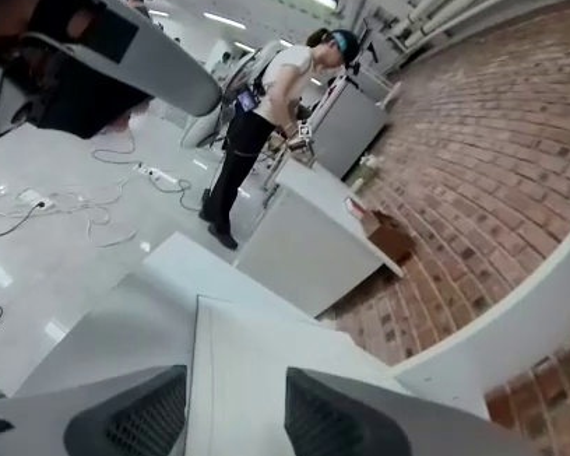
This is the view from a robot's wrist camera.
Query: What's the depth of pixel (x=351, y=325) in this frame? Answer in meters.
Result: 0.835m
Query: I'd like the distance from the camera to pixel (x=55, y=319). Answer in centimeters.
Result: 46.6cm
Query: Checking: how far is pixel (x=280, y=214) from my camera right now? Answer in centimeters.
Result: 75.9cm
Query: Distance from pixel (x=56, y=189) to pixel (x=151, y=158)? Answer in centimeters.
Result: 98.6cm
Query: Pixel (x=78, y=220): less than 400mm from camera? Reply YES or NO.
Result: NO
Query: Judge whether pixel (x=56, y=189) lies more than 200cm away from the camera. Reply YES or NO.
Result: NO
